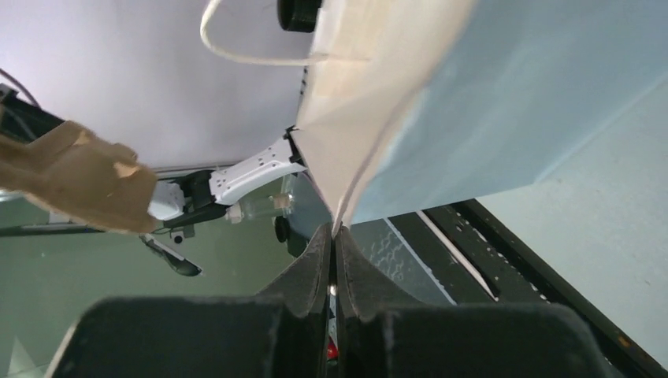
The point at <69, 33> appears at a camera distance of 0.612 metres.
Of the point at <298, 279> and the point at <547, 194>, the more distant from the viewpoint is the point at <547, 194>.
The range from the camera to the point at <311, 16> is 0.592 metres.
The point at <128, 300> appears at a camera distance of 0.034 metres.
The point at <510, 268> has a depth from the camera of 0.428 metres.
